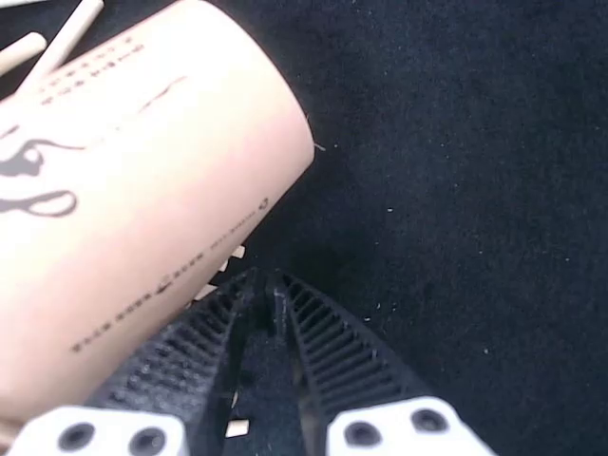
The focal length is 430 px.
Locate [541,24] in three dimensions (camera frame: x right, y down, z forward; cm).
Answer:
(8.0, -6.5, 14.2)

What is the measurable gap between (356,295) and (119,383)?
76 mm

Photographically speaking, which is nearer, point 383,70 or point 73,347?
point 73,347

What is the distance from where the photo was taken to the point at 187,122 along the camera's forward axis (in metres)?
0.097

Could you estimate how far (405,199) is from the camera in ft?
0.458

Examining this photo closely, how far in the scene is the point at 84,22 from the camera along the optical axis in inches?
5.84

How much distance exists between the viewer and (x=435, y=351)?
5.38 inches

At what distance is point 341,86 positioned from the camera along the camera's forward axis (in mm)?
143

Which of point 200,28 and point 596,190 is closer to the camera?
point 200,28

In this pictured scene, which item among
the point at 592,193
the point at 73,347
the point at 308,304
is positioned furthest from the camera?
the point at 592,193

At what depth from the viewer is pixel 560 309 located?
13.5 cm

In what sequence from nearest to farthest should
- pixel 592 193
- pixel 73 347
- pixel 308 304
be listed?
pixel 73 347
pixel 308 304
pixel 592 193

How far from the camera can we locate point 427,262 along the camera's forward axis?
138mm

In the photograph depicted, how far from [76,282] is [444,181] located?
4.26 inches

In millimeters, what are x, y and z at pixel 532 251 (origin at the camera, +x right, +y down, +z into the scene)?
(74, 9, 137)

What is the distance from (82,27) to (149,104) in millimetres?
79

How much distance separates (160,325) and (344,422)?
5.0cm

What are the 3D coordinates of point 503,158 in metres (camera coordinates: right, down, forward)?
(0.066, -0.021, 0.139)

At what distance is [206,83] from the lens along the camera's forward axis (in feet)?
0.327

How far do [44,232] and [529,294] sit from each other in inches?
5.28

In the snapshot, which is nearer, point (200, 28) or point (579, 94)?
point (200, 28)

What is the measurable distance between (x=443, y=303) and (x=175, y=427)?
9.2cm

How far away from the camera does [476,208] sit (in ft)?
0.453
